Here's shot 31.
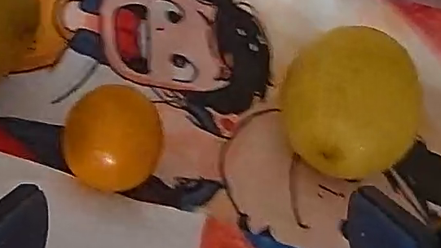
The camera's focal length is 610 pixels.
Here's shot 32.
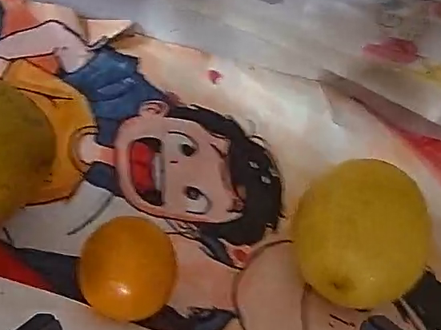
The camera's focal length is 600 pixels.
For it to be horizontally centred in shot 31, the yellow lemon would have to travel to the left.
